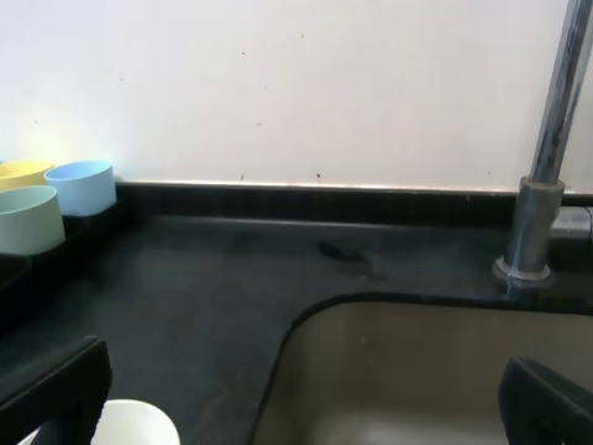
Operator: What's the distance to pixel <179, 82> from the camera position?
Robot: 0.489 m.
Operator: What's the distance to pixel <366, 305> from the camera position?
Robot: 0.379 m.
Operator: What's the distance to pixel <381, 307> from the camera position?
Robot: 0.377 m.
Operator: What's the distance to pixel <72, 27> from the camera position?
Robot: 0.483 m.
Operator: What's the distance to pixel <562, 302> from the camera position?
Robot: 0.363 m.
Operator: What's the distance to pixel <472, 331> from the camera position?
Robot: 0.342 m.
